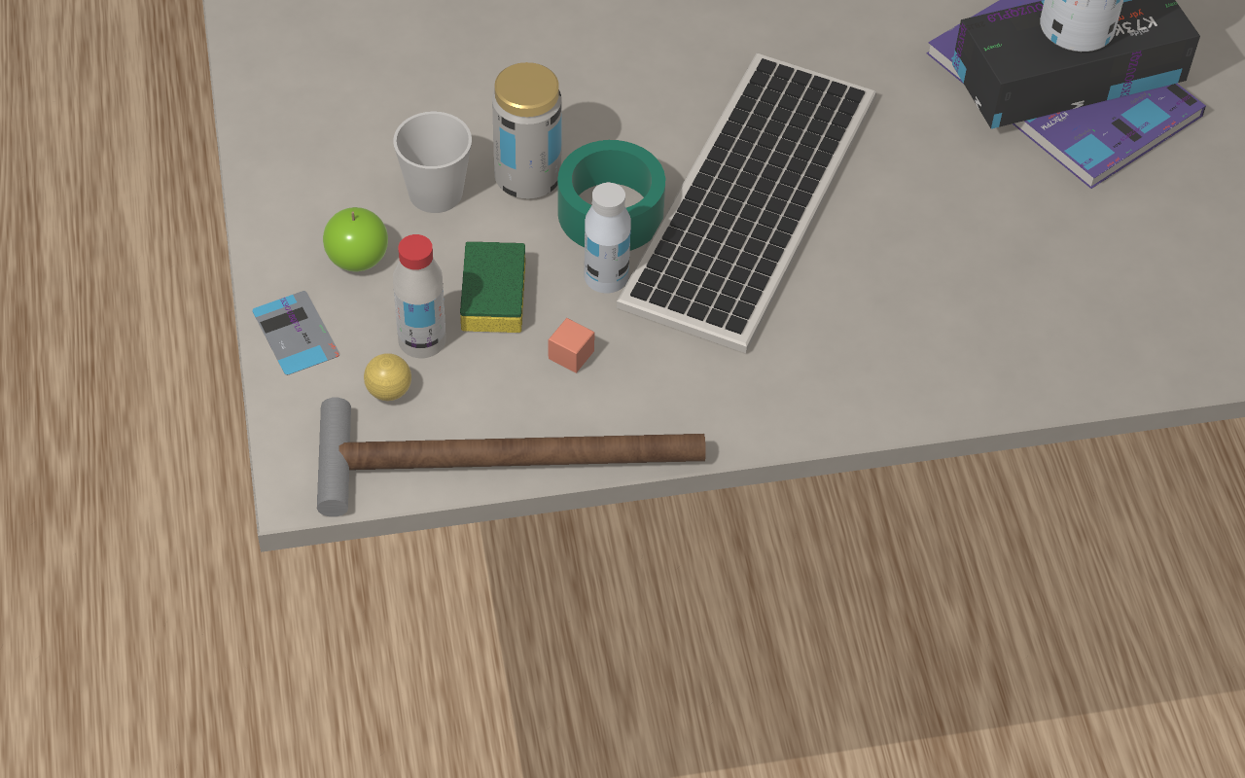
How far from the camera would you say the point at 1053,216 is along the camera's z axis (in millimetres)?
2216

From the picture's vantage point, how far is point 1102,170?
7.321 ft

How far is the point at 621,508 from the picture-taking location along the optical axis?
3.04m

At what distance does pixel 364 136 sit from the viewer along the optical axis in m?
2.26

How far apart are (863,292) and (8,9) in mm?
1921

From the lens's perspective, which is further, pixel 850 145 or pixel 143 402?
pixel 143 402

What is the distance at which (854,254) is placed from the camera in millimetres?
2180

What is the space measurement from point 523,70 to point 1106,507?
4.159 ft

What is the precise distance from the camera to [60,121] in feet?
11.27

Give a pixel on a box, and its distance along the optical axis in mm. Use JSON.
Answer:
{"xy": [1063, 78], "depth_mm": 2236}

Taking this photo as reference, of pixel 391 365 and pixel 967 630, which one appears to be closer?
pixel 391 365

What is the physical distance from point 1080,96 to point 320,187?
75.6cm

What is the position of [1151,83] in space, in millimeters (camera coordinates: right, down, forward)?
(531, -307, 2290)

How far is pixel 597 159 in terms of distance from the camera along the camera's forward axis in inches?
86.47

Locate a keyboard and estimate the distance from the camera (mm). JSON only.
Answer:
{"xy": [747, 203], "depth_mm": 2197}

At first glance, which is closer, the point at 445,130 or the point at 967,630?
the point at 445,130

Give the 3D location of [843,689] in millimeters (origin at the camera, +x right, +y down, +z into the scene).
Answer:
(279, 380, 2880)

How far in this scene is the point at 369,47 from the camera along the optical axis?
2.33 meters

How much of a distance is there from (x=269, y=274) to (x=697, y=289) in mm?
403
